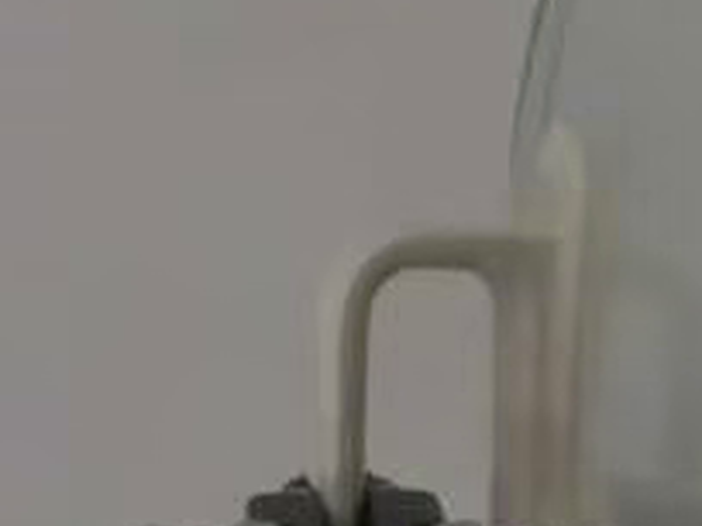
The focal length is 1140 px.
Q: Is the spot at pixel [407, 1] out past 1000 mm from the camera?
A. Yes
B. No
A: B. No
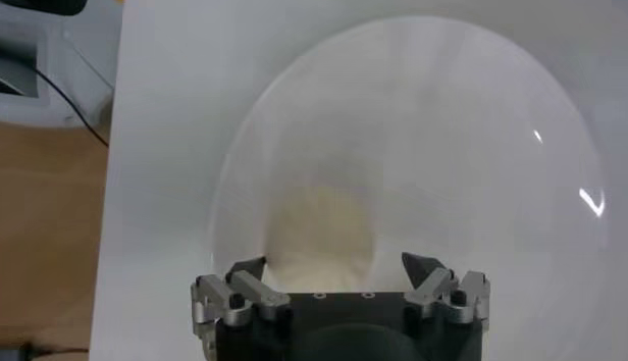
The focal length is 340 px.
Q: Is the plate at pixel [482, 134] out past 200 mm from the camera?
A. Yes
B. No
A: A. Yes
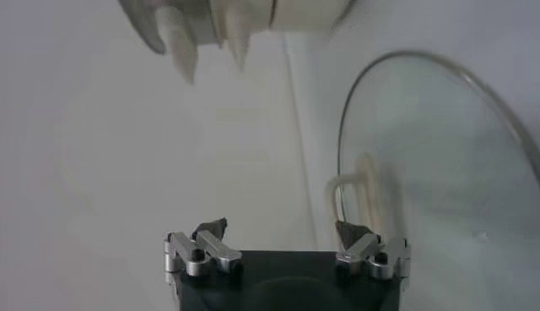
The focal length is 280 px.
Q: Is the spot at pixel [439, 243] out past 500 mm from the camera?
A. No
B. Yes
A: A. No
